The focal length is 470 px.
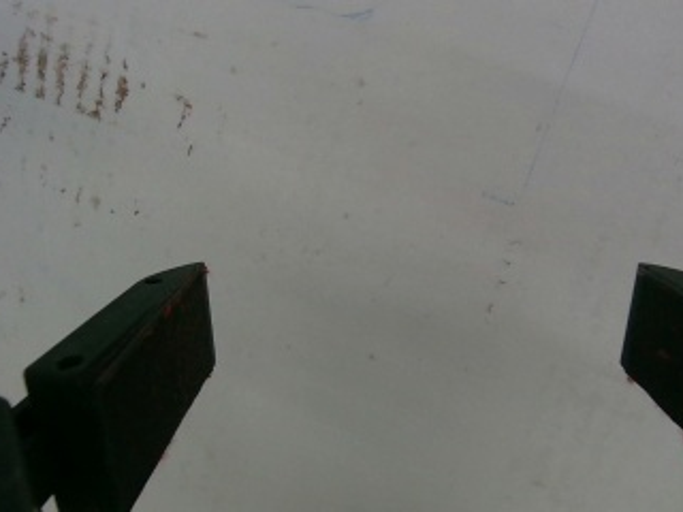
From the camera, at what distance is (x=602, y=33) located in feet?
0.605

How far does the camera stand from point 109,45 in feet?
0.781

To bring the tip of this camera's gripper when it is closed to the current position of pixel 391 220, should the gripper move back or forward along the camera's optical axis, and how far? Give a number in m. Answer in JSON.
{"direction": "forward", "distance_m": 0.104}

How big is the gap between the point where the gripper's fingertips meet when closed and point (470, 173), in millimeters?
110

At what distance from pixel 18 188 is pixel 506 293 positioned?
261 millimetres

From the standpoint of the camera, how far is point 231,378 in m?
0.246

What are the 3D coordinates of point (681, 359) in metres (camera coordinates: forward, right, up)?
(0.076, 0.059, -0.018)

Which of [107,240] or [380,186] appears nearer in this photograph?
[380,186]

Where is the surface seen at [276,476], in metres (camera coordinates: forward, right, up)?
(0.247, -0.034, -0.117)

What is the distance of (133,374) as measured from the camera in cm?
6.9

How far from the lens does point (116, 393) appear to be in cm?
6.5

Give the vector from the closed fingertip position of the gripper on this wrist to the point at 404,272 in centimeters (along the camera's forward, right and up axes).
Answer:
(10.5, 1.3, -0.1)

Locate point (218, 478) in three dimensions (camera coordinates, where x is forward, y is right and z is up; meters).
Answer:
(0.256, -0.066, -0.121)

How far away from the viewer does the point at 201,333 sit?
9.3cm

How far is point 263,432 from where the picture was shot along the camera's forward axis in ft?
0.805

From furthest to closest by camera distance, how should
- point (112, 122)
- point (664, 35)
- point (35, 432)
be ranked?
point (112, 122), point (664, 35), point (35, 432)

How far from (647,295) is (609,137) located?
0.431ft

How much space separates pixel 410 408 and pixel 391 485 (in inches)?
1.69

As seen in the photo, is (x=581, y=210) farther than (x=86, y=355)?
Yes

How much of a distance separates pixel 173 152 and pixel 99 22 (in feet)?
0.245

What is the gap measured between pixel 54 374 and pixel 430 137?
17.8cm

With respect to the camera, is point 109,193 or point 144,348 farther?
point 109,193

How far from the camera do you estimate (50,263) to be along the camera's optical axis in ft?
0.862

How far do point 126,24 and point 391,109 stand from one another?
139 millimetres

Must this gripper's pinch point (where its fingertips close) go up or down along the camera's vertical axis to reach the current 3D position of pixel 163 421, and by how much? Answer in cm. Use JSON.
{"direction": "down", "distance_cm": 2.1}

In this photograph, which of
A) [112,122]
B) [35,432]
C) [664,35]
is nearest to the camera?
[35,432]

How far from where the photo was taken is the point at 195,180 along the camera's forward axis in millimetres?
236
